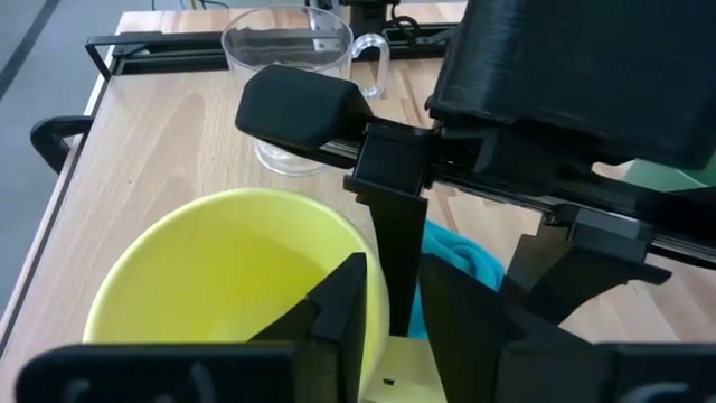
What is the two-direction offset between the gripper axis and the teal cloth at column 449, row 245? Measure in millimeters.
right: 73, down: 98

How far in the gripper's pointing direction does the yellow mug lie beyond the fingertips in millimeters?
30

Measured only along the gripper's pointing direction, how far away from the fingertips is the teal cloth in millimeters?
215

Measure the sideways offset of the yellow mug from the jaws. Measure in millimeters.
left: 61

